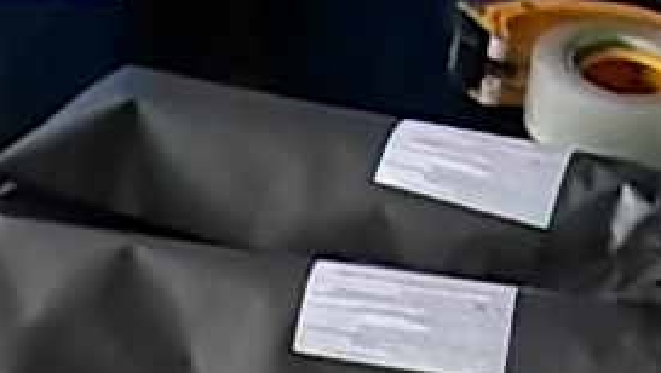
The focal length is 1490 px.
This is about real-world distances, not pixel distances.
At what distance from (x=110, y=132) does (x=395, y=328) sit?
25.4cm

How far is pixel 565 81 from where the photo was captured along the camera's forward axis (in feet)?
3.234

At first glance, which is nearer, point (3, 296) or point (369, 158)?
point (3, 296)

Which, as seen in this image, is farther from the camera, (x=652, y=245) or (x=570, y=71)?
(x=570, y=71)

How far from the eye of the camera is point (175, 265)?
2.514 ft

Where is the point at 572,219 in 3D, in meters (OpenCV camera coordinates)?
(0.137, 0.018, 0.835)

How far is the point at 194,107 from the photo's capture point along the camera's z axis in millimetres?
922

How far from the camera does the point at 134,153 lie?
886 millimetres

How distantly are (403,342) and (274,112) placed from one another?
0.790 feet

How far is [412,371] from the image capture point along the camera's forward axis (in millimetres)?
717

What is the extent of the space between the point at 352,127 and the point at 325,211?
64 millimetres

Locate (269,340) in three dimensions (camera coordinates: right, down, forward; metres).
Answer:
(-0.030, 0.075, 0.732)

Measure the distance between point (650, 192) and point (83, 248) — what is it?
31.6 cm

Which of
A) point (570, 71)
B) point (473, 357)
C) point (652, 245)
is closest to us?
point (473, 357)

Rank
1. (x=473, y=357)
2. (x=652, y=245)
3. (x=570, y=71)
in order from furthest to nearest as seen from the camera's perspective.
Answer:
(x=570, y=71), (x=652, y=245), (x=473, y=357)

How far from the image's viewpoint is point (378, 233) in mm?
875

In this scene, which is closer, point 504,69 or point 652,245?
point 652,245

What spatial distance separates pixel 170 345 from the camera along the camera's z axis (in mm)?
736

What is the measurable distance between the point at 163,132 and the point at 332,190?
0.110 m

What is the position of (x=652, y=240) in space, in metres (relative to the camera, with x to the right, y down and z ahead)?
(0.182, 0.031, 0.834)

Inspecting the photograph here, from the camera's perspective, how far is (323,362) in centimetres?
72.4

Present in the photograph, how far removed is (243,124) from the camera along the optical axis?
2.970ft
